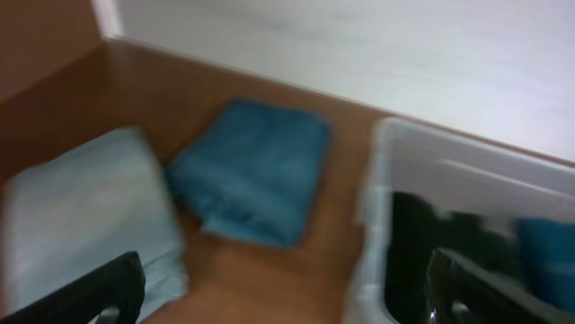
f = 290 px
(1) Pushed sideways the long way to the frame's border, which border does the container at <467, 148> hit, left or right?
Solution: left
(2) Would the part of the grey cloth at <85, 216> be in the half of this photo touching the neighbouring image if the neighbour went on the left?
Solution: yes
